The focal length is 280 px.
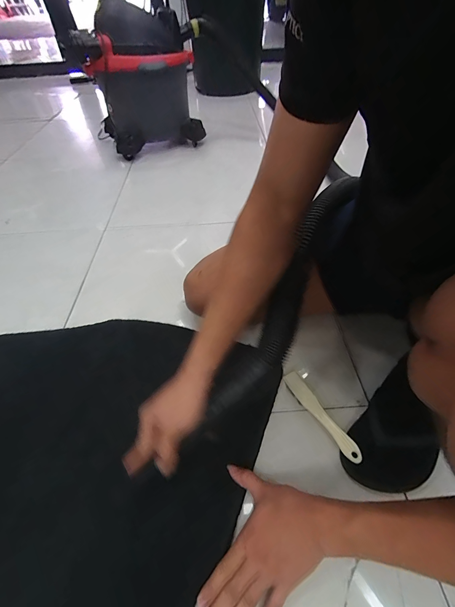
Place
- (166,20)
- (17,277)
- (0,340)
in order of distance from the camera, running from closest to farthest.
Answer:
(0,340) < (17,277) < (166,20)

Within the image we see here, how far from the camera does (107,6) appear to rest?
1031 millimetres

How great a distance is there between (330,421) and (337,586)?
193 millimetres

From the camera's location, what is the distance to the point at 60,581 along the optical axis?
1.125ft

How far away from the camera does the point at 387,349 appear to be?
0.546 meters

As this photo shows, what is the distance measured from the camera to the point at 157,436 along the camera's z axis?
357 mm

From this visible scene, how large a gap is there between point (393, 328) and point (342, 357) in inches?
4.51

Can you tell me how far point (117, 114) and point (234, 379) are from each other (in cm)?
128.6

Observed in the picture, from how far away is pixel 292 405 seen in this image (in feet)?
1.625

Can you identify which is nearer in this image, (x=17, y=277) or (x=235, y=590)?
(x=235, y=590)

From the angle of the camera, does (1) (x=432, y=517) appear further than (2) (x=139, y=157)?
No

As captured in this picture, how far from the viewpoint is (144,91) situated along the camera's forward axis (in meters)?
1.175

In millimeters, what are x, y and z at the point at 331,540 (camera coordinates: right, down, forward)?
(114, 259, 309)

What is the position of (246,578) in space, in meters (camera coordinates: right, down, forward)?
(0.023, 0.327, 0.337)

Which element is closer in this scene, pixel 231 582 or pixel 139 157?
pixel 231 582

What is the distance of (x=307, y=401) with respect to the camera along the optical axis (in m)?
0.486

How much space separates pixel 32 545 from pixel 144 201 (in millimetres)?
945

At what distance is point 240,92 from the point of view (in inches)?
74.44

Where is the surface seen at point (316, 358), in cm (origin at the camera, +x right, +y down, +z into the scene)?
(17.9, 11.1, 57.2)

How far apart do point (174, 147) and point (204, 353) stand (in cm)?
123.0

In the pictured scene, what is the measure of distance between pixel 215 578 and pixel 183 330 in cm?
38.3

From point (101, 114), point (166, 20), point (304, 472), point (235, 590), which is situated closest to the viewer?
point (235, 590)

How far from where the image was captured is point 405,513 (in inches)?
11.35
